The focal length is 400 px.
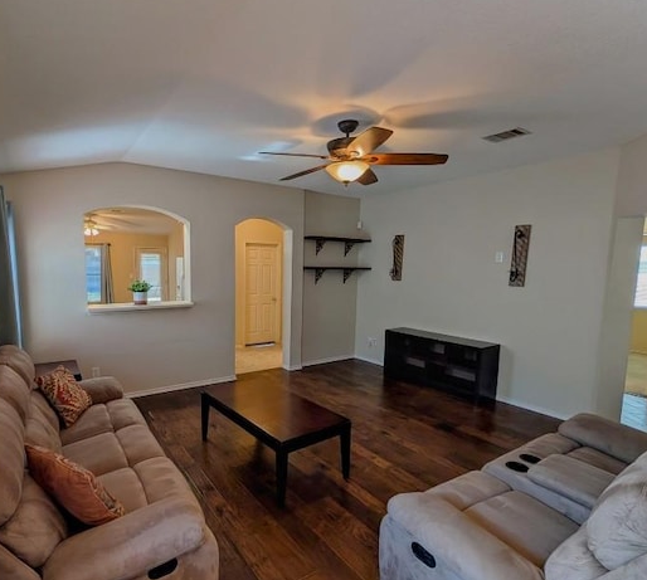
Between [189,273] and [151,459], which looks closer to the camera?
[151,459]

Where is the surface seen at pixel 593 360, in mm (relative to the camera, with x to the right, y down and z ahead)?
(2569, 673, 3659)

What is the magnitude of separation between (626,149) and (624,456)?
271cm

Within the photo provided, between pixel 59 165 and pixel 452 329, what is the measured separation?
454cm

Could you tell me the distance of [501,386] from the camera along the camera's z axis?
4458mm

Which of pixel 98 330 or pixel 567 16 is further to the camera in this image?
pixel 98 330

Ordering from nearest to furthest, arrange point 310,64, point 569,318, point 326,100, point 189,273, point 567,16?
point 567,16, point 310,64, point 326,100, point 569,318, point 189,273

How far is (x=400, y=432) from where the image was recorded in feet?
11.9

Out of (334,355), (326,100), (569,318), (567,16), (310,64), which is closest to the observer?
(567,16)

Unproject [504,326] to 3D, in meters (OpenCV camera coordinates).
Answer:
(2.06, 0.42, 4.44)

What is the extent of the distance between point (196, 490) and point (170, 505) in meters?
1.23

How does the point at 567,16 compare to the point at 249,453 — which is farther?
the point at 249,453

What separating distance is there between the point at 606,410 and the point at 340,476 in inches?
107

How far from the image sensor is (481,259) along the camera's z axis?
467 centimetres

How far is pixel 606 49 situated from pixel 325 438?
2651mm

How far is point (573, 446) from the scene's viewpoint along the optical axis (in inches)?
89.6

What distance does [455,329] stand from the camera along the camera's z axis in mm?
4997

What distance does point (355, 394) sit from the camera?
185 inches

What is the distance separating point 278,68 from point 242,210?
3052 mm

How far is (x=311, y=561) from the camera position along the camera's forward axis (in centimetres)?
206

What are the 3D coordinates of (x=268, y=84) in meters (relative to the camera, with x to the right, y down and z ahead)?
(-0.30, -1.15, 2.33)

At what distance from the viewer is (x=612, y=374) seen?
364cm

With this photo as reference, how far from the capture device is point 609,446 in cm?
216
